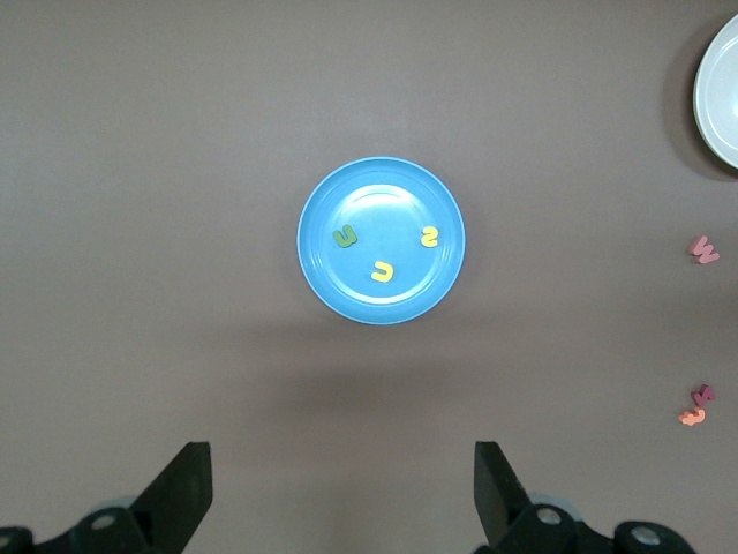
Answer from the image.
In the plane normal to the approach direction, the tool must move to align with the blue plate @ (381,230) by 2.0 centimeters to the right and 9.1 centimeters up.
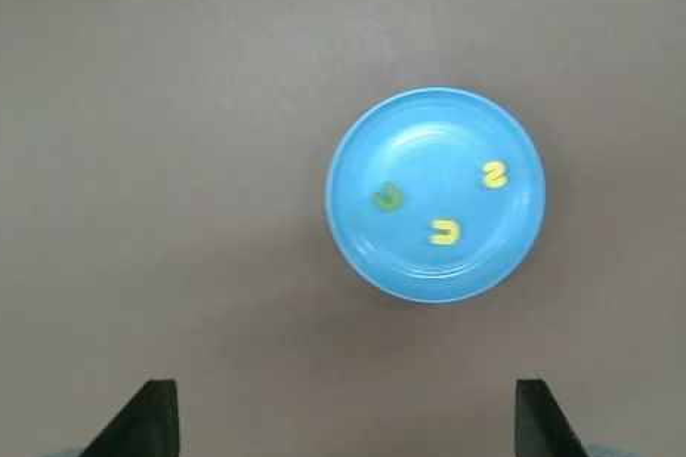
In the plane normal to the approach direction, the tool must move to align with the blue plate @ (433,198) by 5.6 centimeters to the right and 0.7 centimeters up.
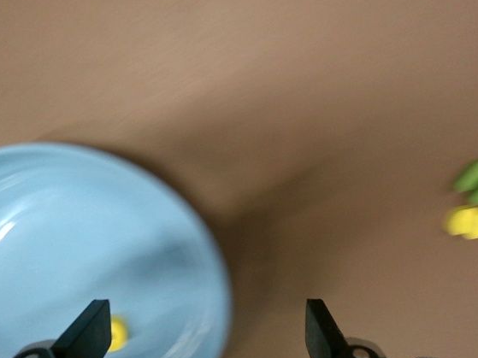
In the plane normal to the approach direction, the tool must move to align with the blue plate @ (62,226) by 9.4 centimeters to the left and 3.0 centimeters up.
